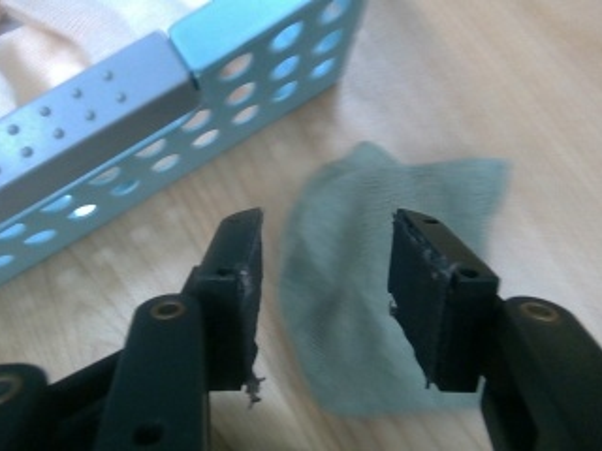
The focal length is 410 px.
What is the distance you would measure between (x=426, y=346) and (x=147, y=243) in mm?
105

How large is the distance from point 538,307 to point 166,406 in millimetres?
61

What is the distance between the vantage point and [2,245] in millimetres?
113

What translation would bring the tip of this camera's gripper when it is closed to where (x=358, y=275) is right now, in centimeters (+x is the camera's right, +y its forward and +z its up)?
(1.5, 3.3, -1.1)

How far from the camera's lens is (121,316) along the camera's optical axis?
0.466 ft

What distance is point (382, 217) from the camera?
14.7cm

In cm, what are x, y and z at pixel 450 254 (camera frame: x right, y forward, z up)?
(2.8, 7.9, -0.6)

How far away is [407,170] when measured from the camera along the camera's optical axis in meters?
0.15

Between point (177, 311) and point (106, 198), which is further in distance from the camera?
point (106, 198)

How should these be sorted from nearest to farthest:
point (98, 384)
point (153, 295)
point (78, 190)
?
1. point (98, 384)
2. point (78, 190)
3. point (153, 295)

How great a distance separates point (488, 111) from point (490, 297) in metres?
0.11

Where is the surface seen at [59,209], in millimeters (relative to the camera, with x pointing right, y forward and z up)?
(-69, 115, 5)

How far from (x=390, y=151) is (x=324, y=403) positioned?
3.69 inches

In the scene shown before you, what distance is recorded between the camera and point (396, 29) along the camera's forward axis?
165 mm

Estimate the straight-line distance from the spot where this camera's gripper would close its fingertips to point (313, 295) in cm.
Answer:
3.7

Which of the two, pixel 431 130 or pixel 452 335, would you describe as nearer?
pixel 452 335

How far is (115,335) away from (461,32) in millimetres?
176

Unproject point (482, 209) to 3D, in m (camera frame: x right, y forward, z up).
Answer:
(0.065, 0.149, 0.006)

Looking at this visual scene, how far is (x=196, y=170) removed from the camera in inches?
5.99

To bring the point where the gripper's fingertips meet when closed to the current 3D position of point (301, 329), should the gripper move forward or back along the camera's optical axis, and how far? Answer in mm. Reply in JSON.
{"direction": "forward", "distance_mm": 30}

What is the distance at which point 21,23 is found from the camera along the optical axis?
14.5cm

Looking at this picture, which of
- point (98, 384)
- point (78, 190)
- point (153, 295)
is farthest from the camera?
point (153, 295)

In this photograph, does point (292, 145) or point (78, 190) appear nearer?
point (78, 190)

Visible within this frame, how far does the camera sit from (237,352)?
7.5cm

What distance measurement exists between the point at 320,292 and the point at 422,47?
0.10 metres

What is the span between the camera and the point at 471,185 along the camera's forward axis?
147mm

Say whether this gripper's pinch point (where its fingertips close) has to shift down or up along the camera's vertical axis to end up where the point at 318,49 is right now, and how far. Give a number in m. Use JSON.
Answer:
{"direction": "up", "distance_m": 0.058}
